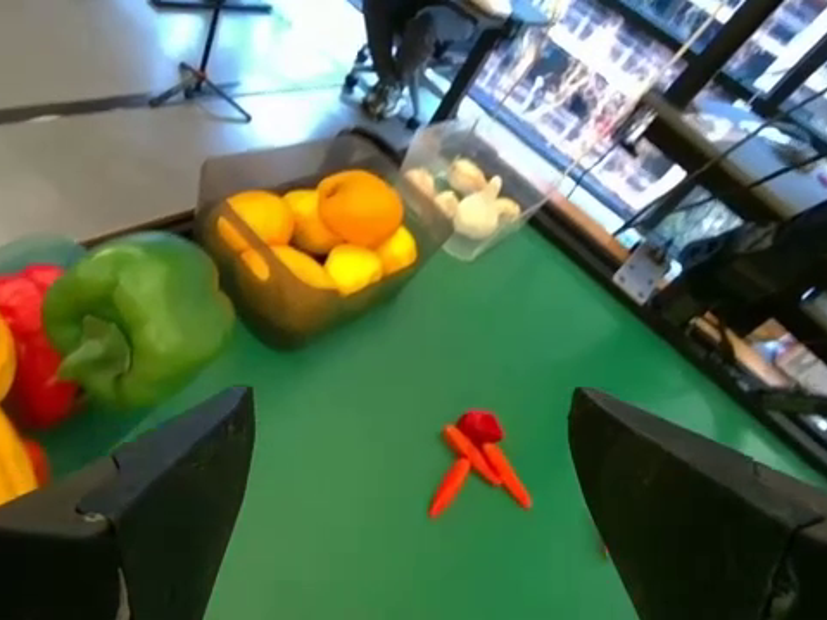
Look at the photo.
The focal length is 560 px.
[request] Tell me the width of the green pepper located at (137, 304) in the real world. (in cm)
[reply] 8.3 cm
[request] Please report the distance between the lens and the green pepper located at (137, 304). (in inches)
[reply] 9.1 in
